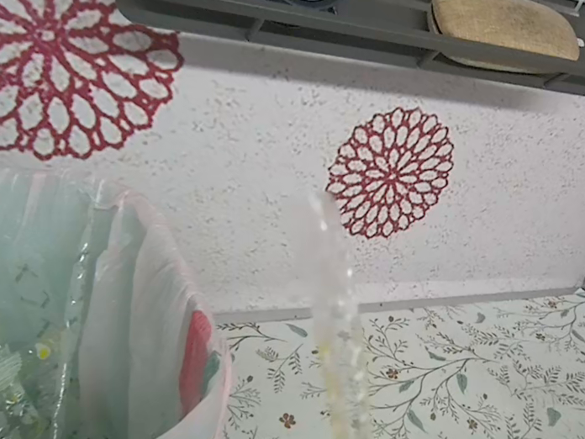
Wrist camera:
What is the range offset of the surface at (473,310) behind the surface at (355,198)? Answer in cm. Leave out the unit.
10
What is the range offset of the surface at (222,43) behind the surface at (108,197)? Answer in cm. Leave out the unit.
18
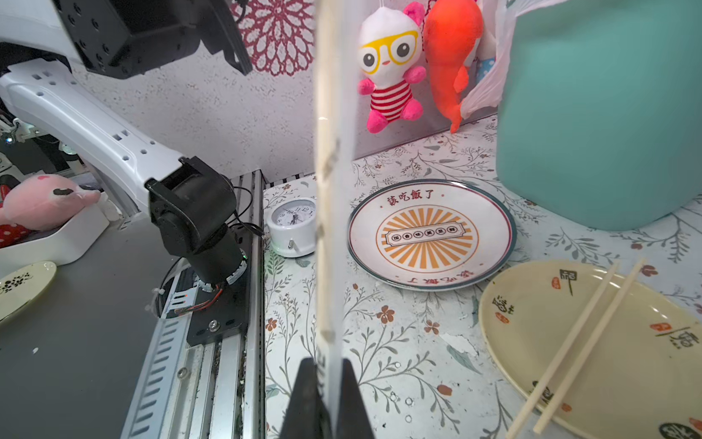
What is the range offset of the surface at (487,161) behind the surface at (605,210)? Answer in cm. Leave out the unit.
17
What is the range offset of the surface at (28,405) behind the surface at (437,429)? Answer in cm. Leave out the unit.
6
